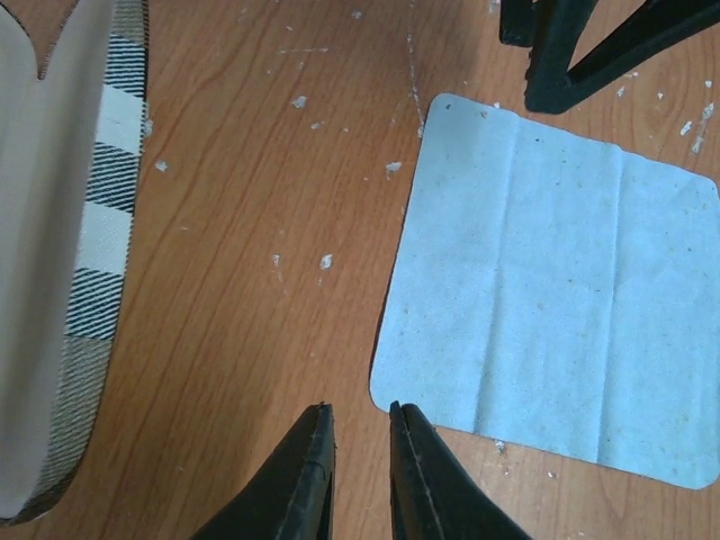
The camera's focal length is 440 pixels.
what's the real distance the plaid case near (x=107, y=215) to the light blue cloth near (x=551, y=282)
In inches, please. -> About 6.1 in apart.
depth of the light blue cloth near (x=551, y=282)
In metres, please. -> Around 0.175 m.
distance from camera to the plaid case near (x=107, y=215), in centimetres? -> I'd say 10.9 cm.
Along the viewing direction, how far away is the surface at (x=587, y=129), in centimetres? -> The camera is 19.7 cm from the surface at (x=587, y=129).
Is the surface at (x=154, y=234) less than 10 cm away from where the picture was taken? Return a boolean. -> false
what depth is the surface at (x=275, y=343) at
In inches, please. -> Roughly 6.1 in from the viewpoint.
